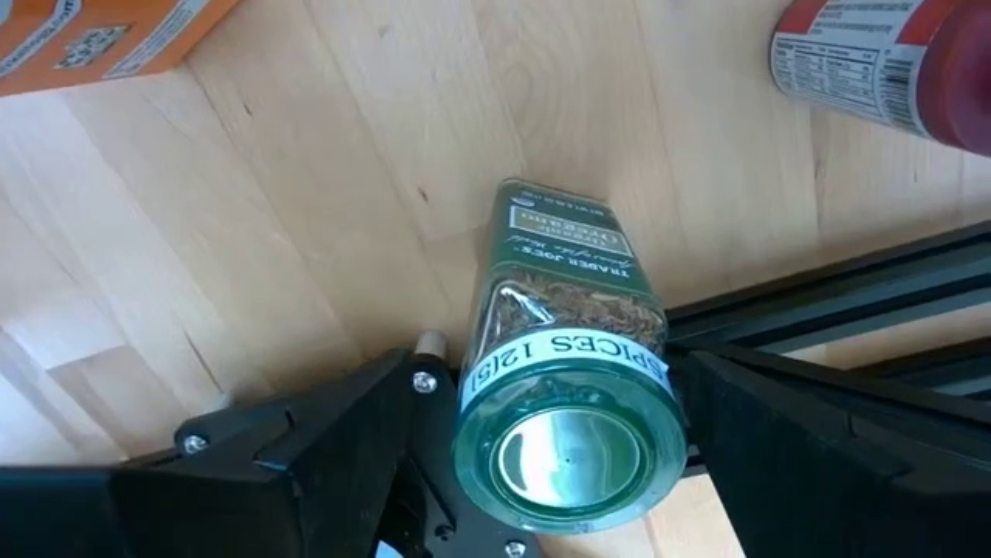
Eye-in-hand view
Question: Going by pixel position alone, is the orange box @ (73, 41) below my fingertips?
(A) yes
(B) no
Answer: (B)

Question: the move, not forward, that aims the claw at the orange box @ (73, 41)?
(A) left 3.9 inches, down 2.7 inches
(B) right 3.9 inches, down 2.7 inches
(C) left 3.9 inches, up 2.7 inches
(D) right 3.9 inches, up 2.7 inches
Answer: (C)

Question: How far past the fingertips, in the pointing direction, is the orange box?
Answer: 0.7 inches

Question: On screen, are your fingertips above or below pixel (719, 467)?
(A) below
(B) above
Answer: (B)

